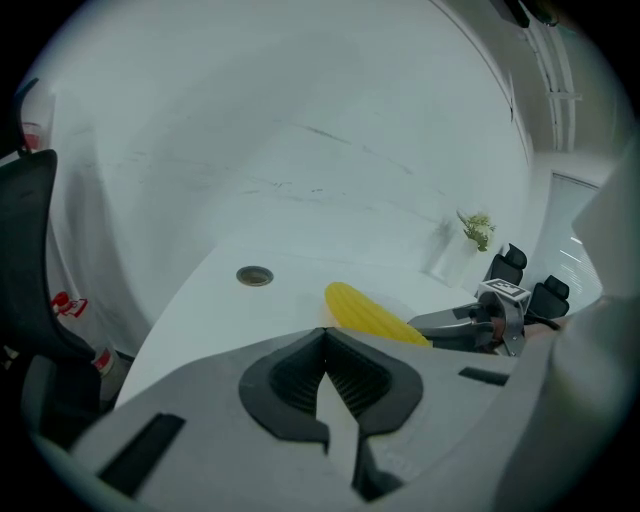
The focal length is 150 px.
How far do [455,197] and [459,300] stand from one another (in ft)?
1.386

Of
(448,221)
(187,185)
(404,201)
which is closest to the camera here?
(187,185)

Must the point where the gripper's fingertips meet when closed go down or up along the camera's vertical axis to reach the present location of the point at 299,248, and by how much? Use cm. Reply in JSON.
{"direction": "up", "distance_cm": 7.1}

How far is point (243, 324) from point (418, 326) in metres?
0.216

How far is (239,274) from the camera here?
26.0 centimetres

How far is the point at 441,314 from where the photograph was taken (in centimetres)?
15.0

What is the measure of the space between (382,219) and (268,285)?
0.370 meters

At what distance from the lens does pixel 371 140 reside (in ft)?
1.079

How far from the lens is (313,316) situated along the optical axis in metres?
0.219

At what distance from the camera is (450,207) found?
0.503 m

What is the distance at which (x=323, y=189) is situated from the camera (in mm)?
355

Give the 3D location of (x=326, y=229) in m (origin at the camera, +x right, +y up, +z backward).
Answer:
(0.012, 0.069, -0.401)

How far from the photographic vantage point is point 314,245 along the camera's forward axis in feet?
1.346

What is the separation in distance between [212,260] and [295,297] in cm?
19.4

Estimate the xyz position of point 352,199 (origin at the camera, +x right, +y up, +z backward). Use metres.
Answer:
(0.082, 0.149, -0.385)

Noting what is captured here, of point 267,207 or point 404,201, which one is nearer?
point 267,207

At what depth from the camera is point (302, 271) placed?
335 mm

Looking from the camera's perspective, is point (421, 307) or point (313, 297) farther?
point (421, 307)

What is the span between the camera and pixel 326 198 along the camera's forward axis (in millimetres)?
367

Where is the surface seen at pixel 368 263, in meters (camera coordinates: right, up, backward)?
(0.155, -0.028, -0.488)

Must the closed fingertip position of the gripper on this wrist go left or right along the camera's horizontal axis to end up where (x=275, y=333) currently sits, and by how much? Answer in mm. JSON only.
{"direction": "left", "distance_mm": 67}

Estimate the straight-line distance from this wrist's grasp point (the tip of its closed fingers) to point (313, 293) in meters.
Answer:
0.164

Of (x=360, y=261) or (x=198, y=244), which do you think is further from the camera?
(x=360, y=261)

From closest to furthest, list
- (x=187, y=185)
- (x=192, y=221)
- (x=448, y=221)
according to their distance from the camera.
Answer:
(x=187, y=185) → (x=192, y=221) → (x=448, y=221)

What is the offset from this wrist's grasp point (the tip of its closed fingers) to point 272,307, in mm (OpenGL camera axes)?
(-82, -26, -104)

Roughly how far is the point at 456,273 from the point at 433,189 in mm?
427

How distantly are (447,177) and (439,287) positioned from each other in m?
0.420
